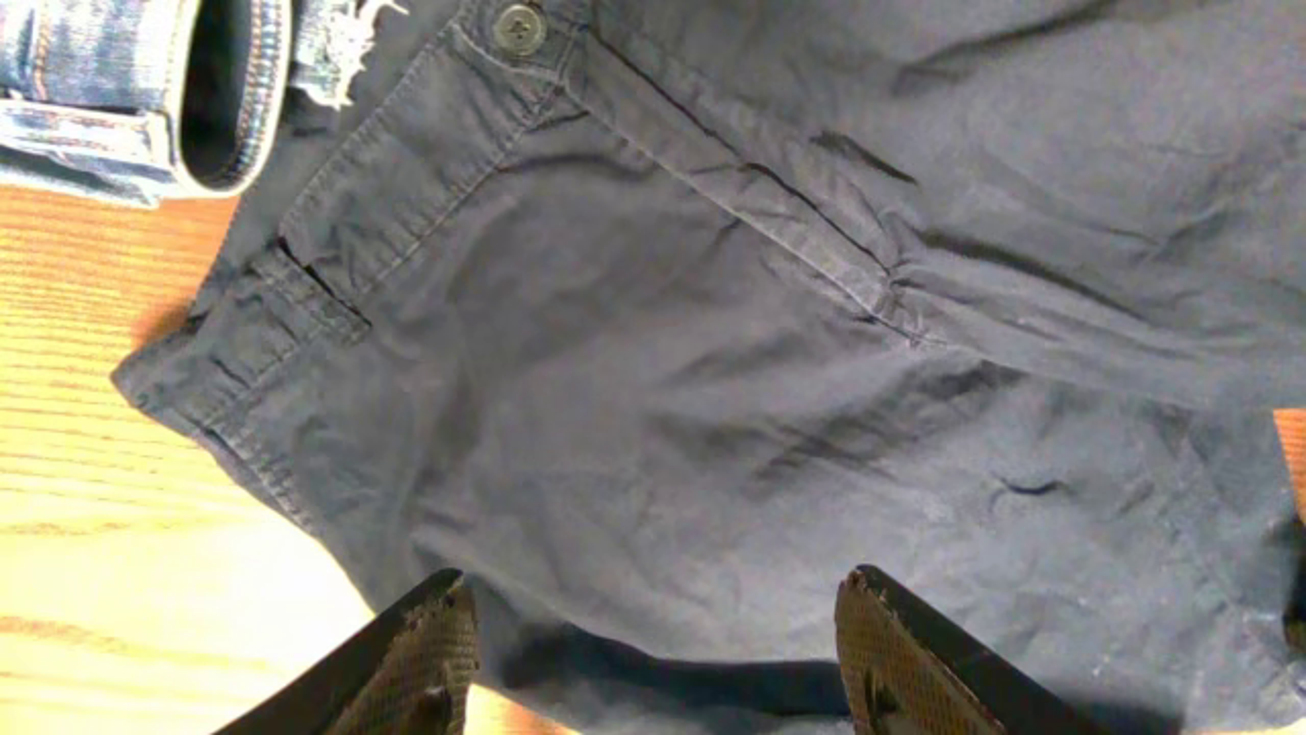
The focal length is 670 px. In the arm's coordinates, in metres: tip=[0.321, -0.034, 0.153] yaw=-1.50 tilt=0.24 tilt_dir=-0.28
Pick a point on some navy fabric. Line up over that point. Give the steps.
Navy fabric: at (741, 299)
Where the gripper would land: (620, 355)
Offset right in the image ≈ 0.046 m
Offset up in the image ≈ 0.023 m
Image right, in the arm's axes = (cos(yaw), sin(yaw)) = (cos(-1.50), sin(-1.50)) = (0.071, -0.997)
Image up, in the arm's axes = (-sin(yaw), cos(yaw)) = (0.997, 0.071)
Move = offset right * image right + offset up * image up = 0.046 * (0.071, -0.997) + 0.023 * (0.997, 0.071) = (0.026, -0.044) m
Target = tip + move = (0.321, -0.034) + (0.026, -0.044) = (0.347, -0.078) m
Distance to move = sqrt(0.026^2 + (-0.044)^2) = 0.051 m
Lined up before moving (within 0.02 m)? 0.051 >= 0.02, so no
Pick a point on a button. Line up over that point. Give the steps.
Button: at (511, 37)
Where the gripper would land: (620, 355)
Offset right in the image ≈ -0.038 m
Offset up in the image ≈ 0.112 m
Image right, in the arm's axes = (cos(yaw), sin(yaw)) = (cos(-1.50), sin(-1.50)) = (0.071, -0.997)
Image up, in the arm's axes = (-sin(yaw), cos(yaw)) = (0.997, 0.071)
Move = offset right * image right + offset up * image up = -0.038 * (0.071, -0.997) + 0.112 * (0.997, 0.071) = (0.109, 0.046) m
Target = tip + move = (0.321, -0.034) + (0.109, 0.046) = (0.430, 0.012) m
Distance to move = sqrt(0.109^2 + 0.046^2) = 0.118 m
Lined up before moving (within 0.02 m)? 0.118 >= 0.02, so no
